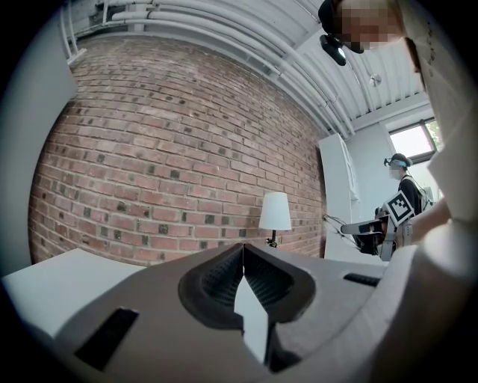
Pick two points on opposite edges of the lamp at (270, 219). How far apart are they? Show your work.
Actual size ≈ 14.1 cm
Opposite edges: (260, 219), (290, 219)
Size in pixels = 290 - 260 = 30 px
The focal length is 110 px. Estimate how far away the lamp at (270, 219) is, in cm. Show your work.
Distance = focal length · actual size / size in pixels = 110 · 14.1 / 30 = 51.7 cm
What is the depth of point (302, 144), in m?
1.027
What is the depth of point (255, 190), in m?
0.638
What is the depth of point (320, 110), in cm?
126.3
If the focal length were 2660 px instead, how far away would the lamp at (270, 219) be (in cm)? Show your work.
Distance = focal length · actual size / size in pixels = 2660 · 14.1 / 30 = 1250.2 cm
